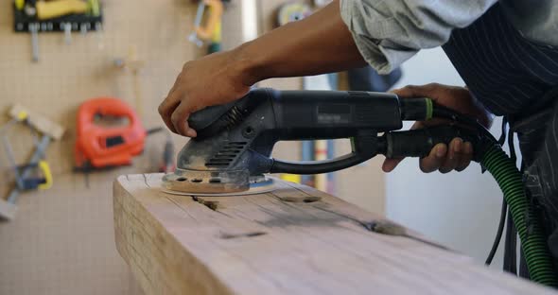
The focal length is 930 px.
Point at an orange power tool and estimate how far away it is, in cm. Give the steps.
Location: (108, 136)
Endpoints: (82, 169), (129, 106)
Size in pixels = √((129 - 82)² + (169 - 106)²) = 79 px
Real size ≈ 17.6 cm
Distance = focal length × real size / size in pixels = 930 × 17.6 / 79 = 207.2 cm
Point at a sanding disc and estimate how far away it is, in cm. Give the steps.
Location: (216, 182)
Endpoints: (163, 182), (274, 185)
Size in pixels = √((274 - 163)² + (185 - 182)²) = 111 px
Real size ≈ 15.3 cm
Distance = focal length × real size / size in pixels = 930 × 15.3 / 111 = 128.2 cm
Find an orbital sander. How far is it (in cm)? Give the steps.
Location: (300, 119)
Endpoints: (178, 156), (476, 125)
Size in pixels = √((476 - 178)² + (156 - 125)²) = 300 px
Real size ≈ 41.5 cm
Distance = focal length × real size / size in pixels = 930 × 41.5 / 300 = 128.7 cm
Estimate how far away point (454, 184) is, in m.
2.586
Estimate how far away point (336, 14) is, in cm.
104.5
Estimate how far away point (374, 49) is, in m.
1.032
